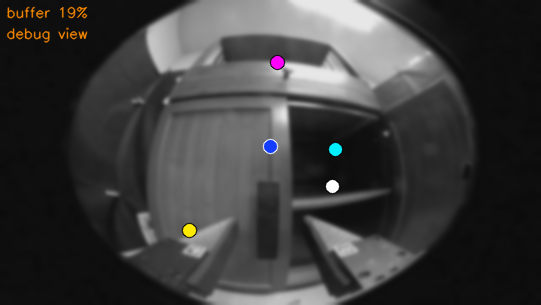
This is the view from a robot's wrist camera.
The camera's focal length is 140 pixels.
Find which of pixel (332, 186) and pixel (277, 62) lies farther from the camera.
pixel (332, 186)

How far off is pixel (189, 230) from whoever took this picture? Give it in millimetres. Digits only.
177

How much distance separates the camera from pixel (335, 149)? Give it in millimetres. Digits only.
536

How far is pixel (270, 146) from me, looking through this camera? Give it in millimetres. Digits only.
226

